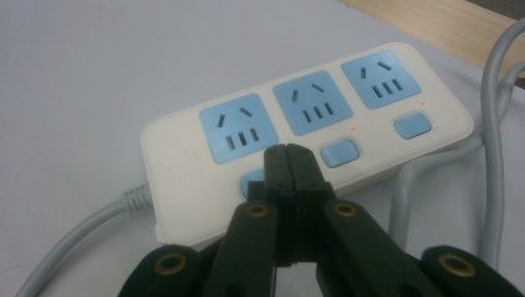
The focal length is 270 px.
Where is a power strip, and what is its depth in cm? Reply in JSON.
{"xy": [367, 108], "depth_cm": 14.2}
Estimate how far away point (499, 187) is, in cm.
14.0
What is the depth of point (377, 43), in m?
0.20
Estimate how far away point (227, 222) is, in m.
0.12
